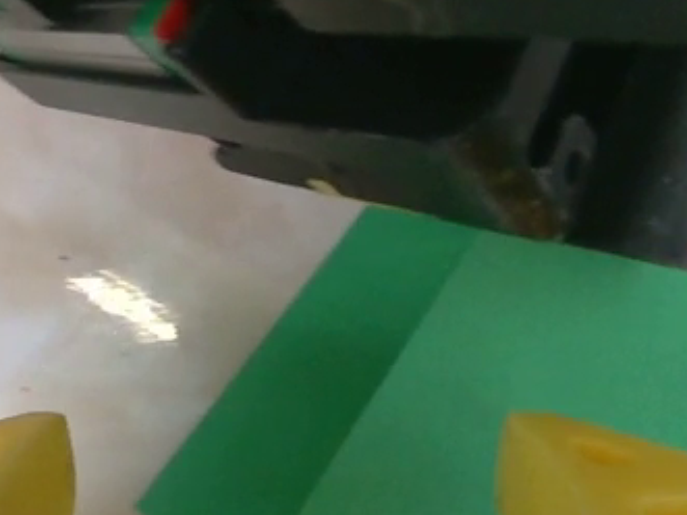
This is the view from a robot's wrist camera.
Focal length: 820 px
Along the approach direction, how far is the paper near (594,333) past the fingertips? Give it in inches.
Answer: around 2.0 in
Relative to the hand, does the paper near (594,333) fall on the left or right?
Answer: right
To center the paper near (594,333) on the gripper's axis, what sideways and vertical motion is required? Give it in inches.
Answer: right: 2.3 in; down: 1.0 in
